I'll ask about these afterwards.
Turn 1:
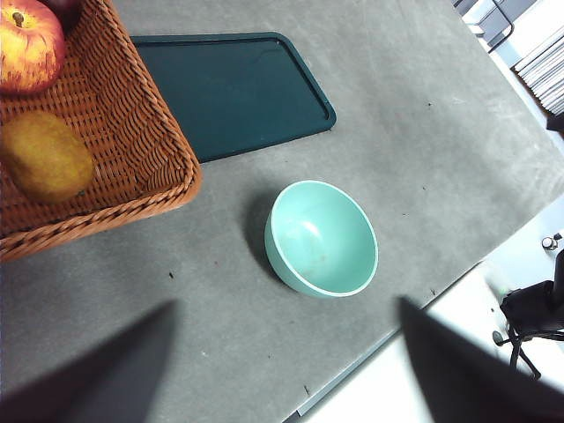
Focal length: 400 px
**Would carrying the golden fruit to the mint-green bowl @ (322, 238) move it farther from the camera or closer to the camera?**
farther

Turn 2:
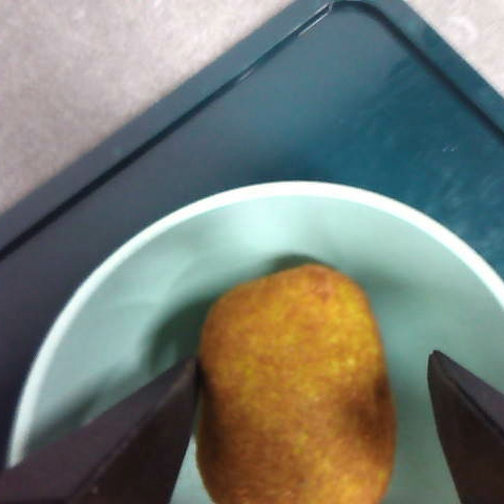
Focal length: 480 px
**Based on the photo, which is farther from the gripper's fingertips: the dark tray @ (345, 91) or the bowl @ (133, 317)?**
the dark tray

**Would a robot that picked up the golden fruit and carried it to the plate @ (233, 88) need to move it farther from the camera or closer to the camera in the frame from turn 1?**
farther

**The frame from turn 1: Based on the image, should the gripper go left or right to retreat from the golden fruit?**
right

